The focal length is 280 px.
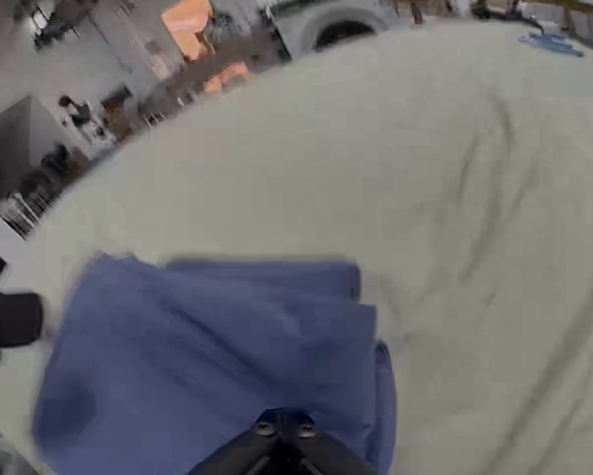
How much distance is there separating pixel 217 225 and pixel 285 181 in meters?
0.076

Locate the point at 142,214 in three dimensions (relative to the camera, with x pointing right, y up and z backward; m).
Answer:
(-0.214, 0.039, -0.358)

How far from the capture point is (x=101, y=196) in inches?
22.26

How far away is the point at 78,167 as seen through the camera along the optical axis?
3.907 metres

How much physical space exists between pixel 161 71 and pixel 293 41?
5.516 m

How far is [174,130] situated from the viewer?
0.724 meters

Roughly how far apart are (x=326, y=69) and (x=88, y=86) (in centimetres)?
609.7

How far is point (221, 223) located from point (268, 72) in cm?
82.6

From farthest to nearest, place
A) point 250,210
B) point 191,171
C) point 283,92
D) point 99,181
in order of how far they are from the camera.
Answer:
point 99,181
point 283,92
point 191,171
point 250,210

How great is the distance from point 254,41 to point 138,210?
4.748ft

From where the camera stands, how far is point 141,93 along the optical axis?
204.52 inches

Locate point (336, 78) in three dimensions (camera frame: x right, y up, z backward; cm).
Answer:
(7.6, 30.1, -48.3)

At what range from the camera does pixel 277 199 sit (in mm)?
250

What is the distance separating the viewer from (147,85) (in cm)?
509.7

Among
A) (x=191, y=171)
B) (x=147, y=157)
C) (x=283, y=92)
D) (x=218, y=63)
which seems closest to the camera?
(x=191, y=171)

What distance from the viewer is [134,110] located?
13.898 feet

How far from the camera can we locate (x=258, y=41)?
1370 millimetres

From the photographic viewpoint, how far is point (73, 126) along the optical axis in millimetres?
2883

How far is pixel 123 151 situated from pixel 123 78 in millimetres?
5991

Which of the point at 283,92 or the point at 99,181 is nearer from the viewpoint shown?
the point at 283,92

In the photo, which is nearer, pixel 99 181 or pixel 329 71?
pixel 329 71

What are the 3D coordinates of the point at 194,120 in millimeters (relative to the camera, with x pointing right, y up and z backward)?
(-270, 325, -703)

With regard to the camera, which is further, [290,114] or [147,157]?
[147,157]
